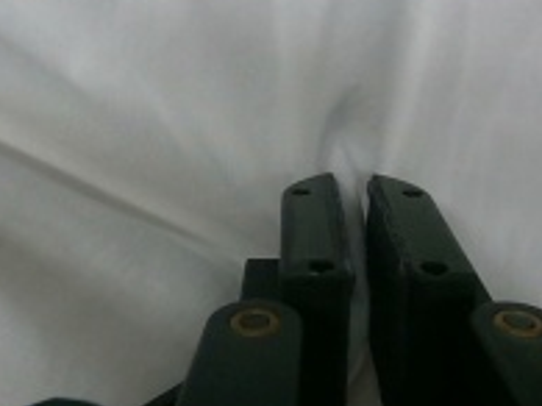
If I'm looking through this camera, how far away is the skirt @ x=48, y=79 (cm)? Return JSON.
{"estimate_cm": 11.3}

If I'm looking through this camera, how far away is the spot at x=154, y=335 (cm)? Return JSON.
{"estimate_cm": 9.7}

If I'm looking through this camera, how far away is the spot at x=76, y=34 (cm)? Return JSON.
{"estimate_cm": 11.8}

If I'm looking through this camera, how far away is the spot at x=512, y=357 (cm)? Return JSON.
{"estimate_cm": 6.5}

If I'm looking through this camera, how far away is the spot at x=243, y=134 (cm)? Return JSON.
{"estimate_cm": 11.2}

